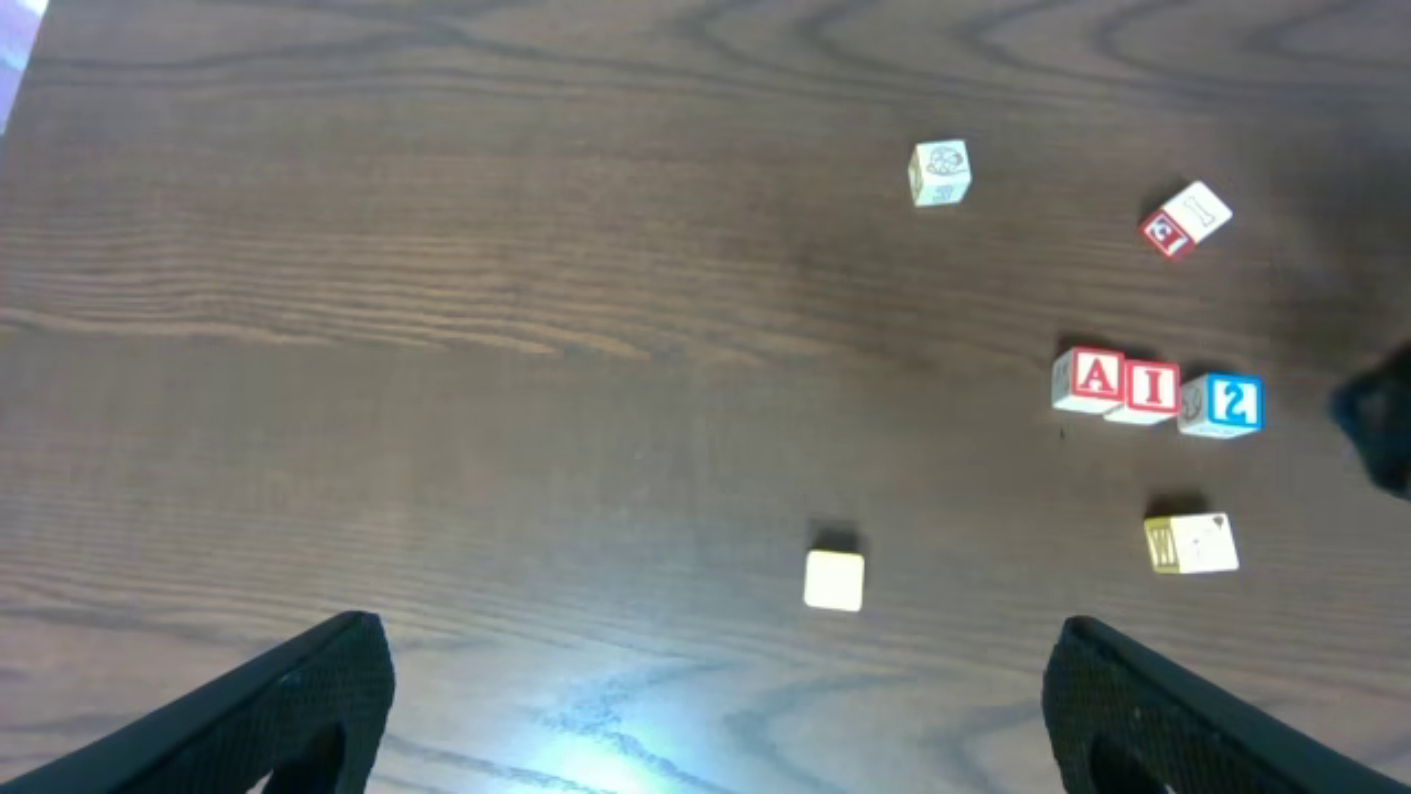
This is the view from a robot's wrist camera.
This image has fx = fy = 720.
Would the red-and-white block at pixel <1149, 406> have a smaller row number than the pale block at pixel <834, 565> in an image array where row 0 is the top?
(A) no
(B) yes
B
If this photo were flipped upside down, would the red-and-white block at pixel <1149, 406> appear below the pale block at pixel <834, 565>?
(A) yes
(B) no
A
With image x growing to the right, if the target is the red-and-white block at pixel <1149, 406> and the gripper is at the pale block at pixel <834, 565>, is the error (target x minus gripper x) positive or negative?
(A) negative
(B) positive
B
